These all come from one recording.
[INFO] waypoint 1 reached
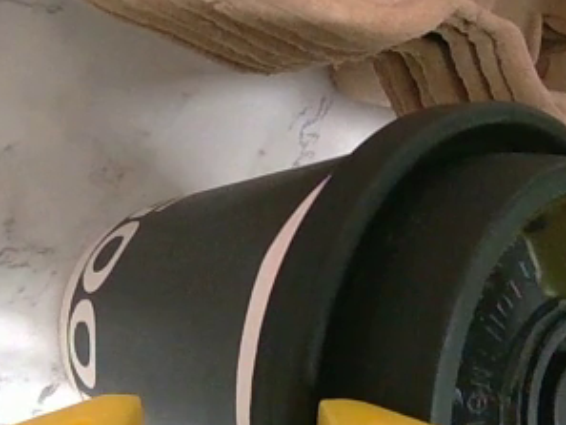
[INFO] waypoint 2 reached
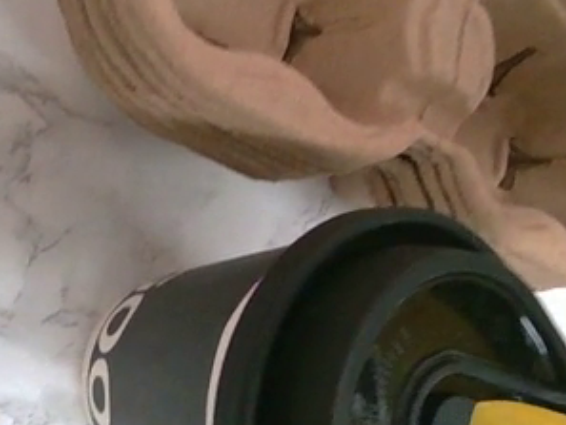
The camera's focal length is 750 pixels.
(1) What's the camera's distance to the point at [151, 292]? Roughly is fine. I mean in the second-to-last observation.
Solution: Maybe 5 in.
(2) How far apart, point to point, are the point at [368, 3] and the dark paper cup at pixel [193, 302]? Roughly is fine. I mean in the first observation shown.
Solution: Roughly 3 in.
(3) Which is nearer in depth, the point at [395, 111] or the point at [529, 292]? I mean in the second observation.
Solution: The nearer one is the point at [529, 292].
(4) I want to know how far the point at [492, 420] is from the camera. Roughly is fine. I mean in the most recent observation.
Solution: Its depth is about 4 in.
